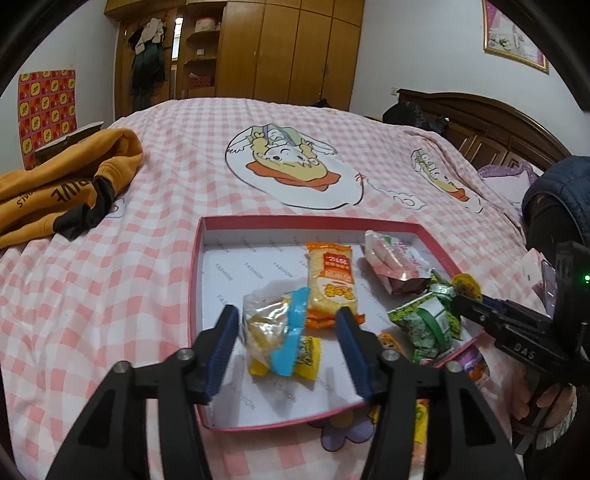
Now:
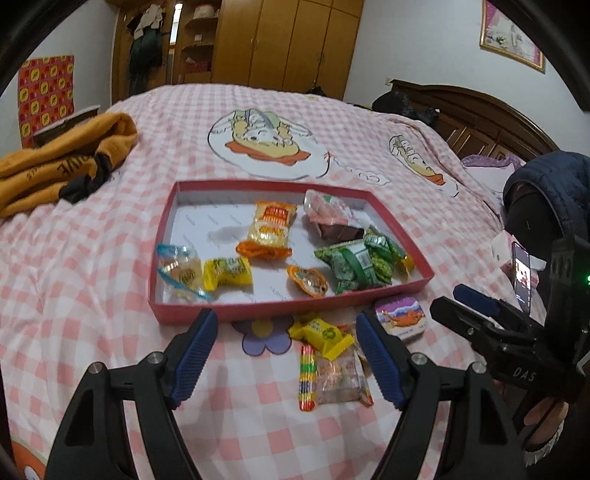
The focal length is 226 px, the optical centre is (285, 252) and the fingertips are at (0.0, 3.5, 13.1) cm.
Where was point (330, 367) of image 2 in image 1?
[419, 449]
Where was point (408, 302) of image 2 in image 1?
[474, 354]
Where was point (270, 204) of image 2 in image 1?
[323, 248]
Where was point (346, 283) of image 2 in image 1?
[425, 351]
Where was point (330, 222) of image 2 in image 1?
[403, 276]
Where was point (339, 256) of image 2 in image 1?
[418, 321]
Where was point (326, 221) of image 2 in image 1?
[398, 274]
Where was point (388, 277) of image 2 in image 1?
[458, 332]
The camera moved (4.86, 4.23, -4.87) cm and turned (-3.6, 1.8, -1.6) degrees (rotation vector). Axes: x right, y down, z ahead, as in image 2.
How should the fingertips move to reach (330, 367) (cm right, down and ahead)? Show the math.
Match in image 1: (419, 449)
Lens distortion: too large to triangulate
Depth by eye ~ 14.1 cm
Right of the camera ~ 3.1 cm
Down from the camera ~ 7.9 cm
Offset = (right, down, depth) - fingertips = (3.1, 7.9, 14.1) - (0.0, 3.5, 13.1) = (3.1, 4.4, 1.0) cm
Is that point where the fingertips would close? no
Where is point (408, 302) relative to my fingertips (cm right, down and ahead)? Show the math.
Match in image 1: (474, 354)
Lens distortion: too large to triangulate
Depth by eye ~ 20.3 cm
Right of the camera ~ 12.6 cm
Down from the camera ~ 5.1 cm
Offset = (right, down, depth) - fingertips = (12.6, 5.1, 20.3) - (0.0, 3.5, 13.1) = (12.6, 1.6, 7.2) cm
Is that point where the fingertips would close? no
